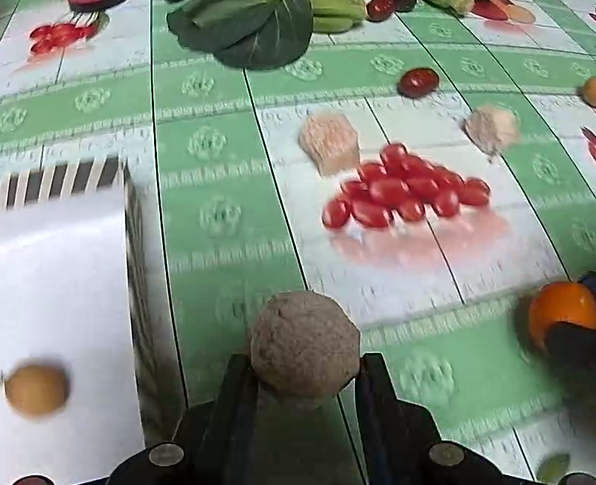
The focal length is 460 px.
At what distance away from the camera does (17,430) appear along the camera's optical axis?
0.489 feet

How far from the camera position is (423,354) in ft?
0.603

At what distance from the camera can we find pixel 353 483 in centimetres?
15.3

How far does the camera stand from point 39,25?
312 mm

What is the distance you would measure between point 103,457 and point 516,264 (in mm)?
206

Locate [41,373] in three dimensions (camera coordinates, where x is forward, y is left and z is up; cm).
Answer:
(14.5, 9.5, -4.8)

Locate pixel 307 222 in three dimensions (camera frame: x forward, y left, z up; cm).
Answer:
(21.6, -0.5, 0.9)

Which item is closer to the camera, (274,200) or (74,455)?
(74,455)

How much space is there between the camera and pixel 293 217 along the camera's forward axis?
21.8cm

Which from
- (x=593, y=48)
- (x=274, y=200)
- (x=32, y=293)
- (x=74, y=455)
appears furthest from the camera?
(x=593, y=48)

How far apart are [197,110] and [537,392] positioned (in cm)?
23.2

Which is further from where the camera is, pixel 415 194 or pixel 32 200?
pixel 415 194

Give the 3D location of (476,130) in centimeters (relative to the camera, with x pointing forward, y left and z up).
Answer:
(24.9, -10.5, 6.6)

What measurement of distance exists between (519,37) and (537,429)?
331 mm

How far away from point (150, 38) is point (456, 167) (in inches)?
9.03

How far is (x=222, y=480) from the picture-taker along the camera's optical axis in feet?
0.239

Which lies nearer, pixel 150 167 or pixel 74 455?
pixel 74 455

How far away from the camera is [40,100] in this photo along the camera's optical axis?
0.842 ft

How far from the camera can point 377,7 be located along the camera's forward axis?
0.316 metres

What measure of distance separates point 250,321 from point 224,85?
0.154 m

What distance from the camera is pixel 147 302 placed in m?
0.188

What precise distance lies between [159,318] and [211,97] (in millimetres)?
142

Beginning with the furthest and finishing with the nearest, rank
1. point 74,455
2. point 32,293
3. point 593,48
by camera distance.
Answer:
point 593,48
point 32,293
point 74,455
